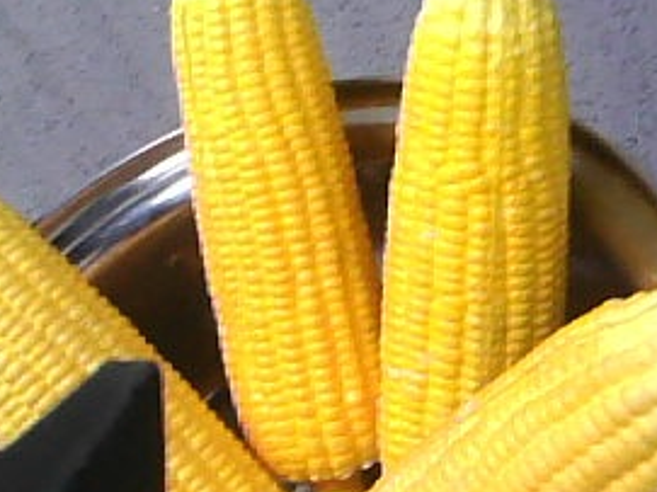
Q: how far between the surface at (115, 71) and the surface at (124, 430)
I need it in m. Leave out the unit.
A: 0.578
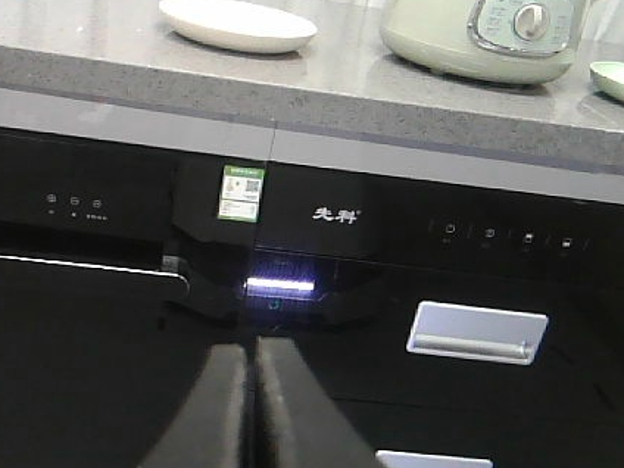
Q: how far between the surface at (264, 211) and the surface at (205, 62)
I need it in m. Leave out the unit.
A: 0.176
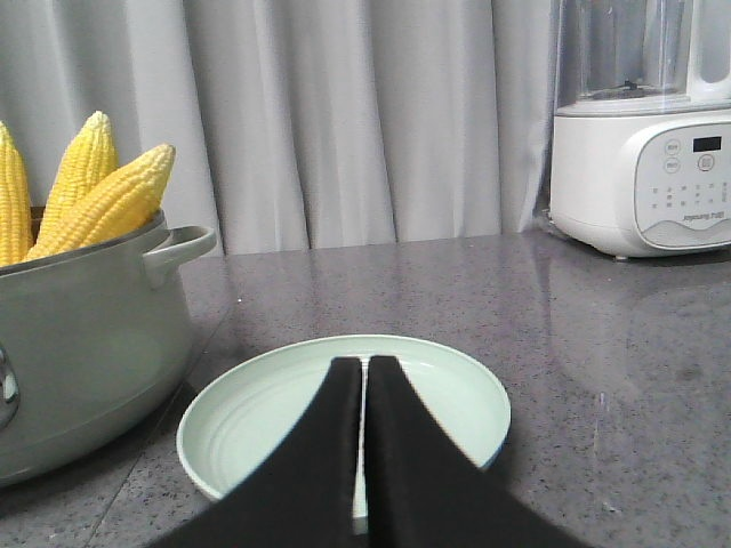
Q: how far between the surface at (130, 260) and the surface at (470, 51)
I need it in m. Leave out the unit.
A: 0.563
